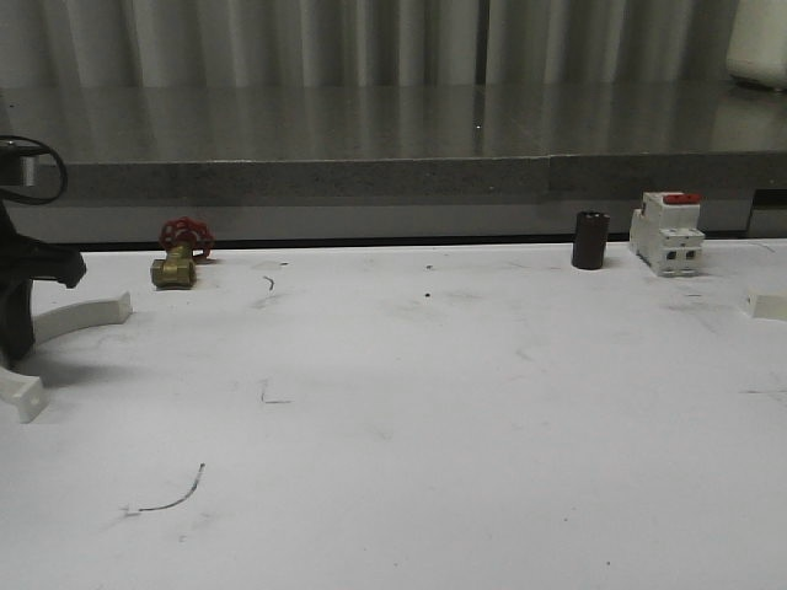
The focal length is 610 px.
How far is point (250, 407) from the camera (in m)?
0.398
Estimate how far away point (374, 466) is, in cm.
34.5
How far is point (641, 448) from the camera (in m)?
0.356
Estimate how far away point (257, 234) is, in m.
0.659
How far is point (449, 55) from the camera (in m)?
1.209
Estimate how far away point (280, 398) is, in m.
0.406
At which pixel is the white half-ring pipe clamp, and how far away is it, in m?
(32, 402), 0.384 m
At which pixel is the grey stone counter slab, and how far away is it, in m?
(460, 143), 1.242 m
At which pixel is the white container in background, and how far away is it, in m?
(756, 47), 1.016 m
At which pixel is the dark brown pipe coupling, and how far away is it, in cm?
(592, 228), 57.4 cm
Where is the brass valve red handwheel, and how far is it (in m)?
(186, 241), 0.598 m
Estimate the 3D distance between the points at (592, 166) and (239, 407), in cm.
43.0
